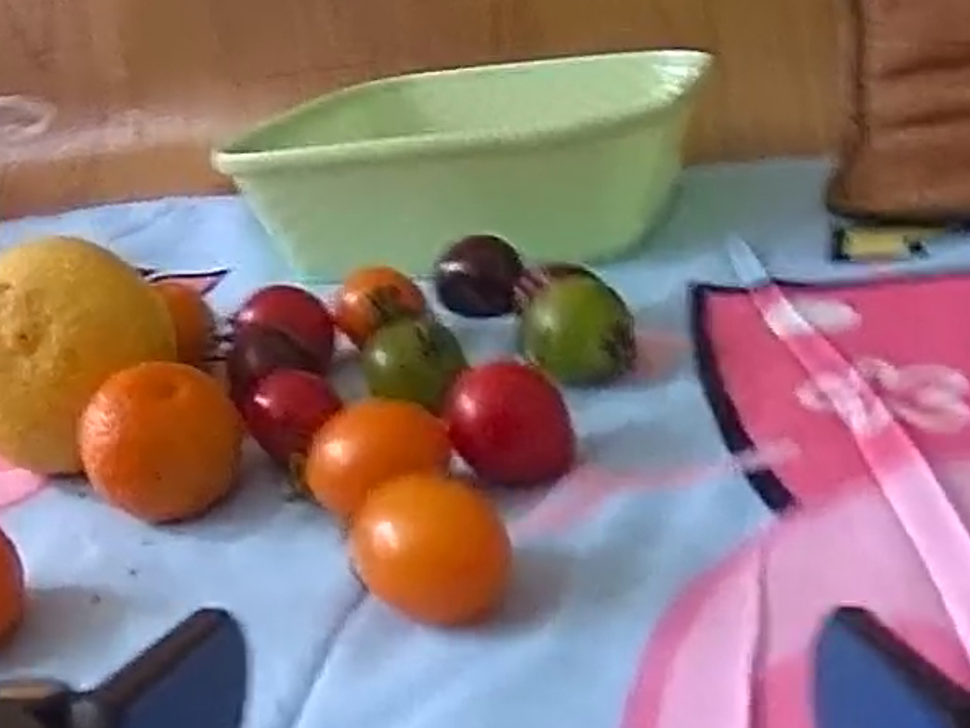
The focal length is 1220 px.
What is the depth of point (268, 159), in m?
0.415
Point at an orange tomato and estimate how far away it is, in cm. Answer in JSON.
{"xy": [433, 549], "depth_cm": 23.1}
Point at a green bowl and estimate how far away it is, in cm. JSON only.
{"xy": [474, 170], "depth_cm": 39.9}
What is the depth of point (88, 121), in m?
0.672
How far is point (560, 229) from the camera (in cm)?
41.1
